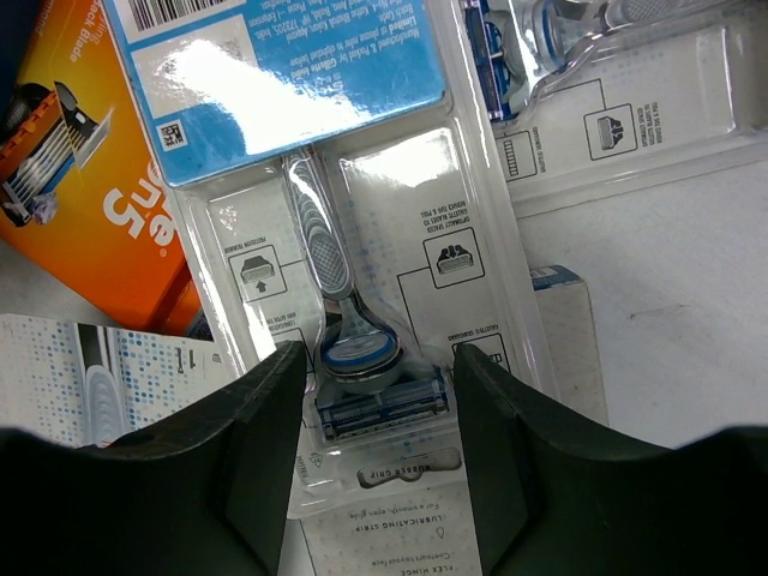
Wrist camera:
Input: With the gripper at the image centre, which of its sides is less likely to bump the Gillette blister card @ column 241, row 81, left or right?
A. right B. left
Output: A. right
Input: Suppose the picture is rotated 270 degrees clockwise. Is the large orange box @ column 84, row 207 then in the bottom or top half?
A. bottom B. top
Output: A. bottom
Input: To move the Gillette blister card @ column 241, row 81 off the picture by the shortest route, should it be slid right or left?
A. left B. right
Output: A. left
